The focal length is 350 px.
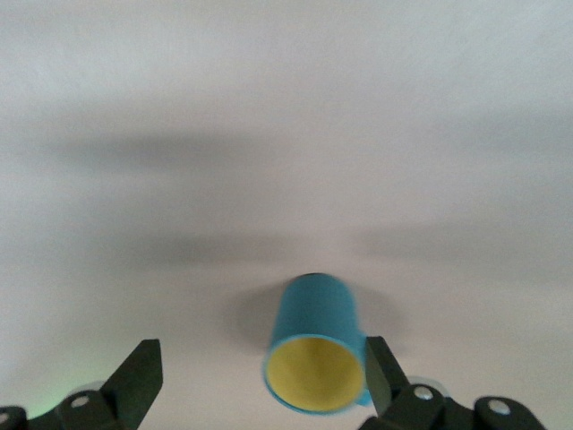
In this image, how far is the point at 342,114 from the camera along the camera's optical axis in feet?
0.931

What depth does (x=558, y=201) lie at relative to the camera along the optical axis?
0.293 m

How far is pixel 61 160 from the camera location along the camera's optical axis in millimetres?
321

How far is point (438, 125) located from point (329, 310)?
174mm

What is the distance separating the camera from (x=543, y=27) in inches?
9.83

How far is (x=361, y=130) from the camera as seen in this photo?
11.35 inches

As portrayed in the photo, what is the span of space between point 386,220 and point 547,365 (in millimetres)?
233

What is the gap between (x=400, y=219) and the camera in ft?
1.029

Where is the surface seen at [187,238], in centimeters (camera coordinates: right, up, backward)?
(-9.9, -2.2, -33.8)

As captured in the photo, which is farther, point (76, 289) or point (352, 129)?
point (76, 289)

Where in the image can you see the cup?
[314,354]

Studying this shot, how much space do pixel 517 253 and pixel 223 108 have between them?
0.960ft

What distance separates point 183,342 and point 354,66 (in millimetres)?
332

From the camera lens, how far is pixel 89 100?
29.8 centimetres

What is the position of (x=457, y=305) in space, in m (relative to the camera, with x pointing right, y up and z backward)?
(0.166, -0.088, -0.339)

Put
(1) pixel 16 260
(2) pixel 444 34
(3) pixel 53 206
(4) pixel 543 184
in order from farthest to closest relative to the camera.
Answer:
(1) pixel 16 260 > (3) pixel 53 206 > (4) pixel 543 184 > (2) pixel 444 34

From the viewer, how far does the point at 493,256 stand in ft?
1.039

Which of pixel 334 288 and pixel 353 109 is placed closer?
pixel 353 109
